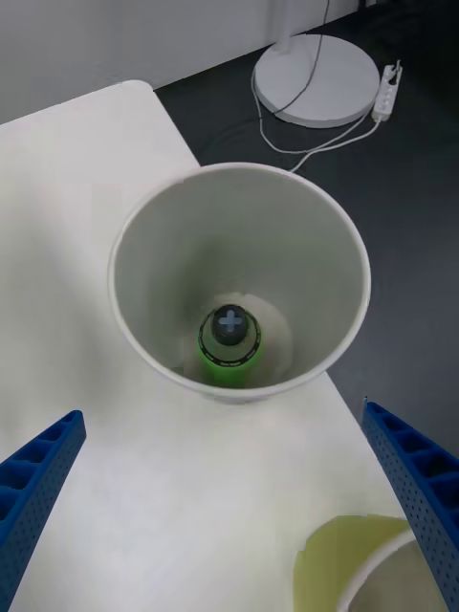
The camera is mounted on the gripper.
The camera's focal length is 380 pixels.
Operator: How much further away from here is the point at (79, 190) than the gray bin @ (152, 248)? I need it in cm. Format: JSON
Robot: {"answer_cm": 25.0}
Operator: Which is nearer to us in this shot, the point at (426, 58) or the point at (434, 283)? Format: JSON
Robot: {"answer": "point at (434, 283)"}
Operator: quick check: the point at (371, 355) or the point at (95, 355) closer to cam? Format: JSON
Robot: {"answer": "point at (95, 355)"}
Operator: How far does the camera sit from the point at (120, 65)? I need it in cm. Format: JSON
Robot: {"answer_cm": 157.5}
Operator: Taking depth into account, what's the distance between the gray bin @ (152, 248) and the point at (79, 190)? I need it in cm. Format: JSON
Robot: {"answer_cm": 33.1}
Operator: How far is the point at (136, 507) from me, looking through this camera? I need it in cm. Format: JSON
Robot: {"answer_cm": 44.1}
Operator: How far off is the point at (120, 65) from the point at (95, 355)? I need it in cm. Format: JSON
Robot: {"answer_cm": 155.0}
Operator: Compute the norm of the vector from the point at (371, 355) to the point at (426, 58). I need it in cm. Format: JSON
Robot: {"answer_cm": 153.4}
